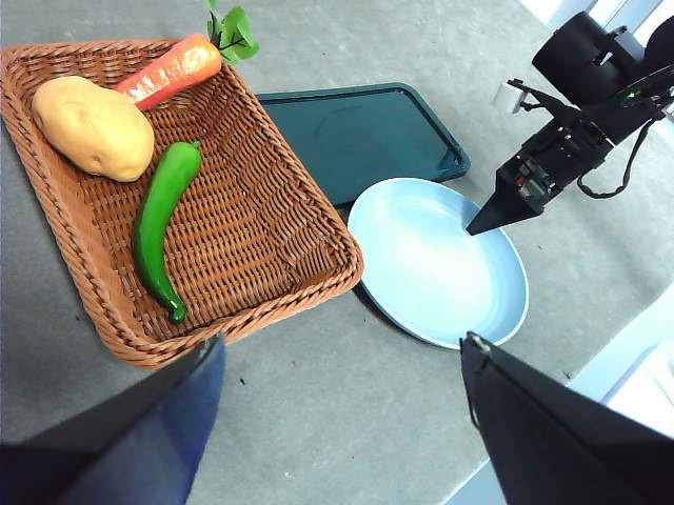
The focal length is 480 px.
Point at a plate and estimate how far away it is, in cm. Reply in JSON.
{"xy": [432, 264], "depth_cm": 49.1}
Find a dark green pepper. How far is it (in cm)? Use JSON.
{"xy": [159, 225], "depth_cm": 36.6}
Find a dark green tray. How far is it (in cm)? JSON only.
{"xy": [358, 130], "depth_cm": 56.7}
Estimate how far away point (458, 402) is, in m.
0.416
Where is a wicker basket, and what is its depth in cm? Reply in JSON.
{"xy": [306, 225], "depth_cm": 40.6}
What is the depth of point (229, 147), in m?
0.454
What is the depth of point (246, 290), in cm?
38.9
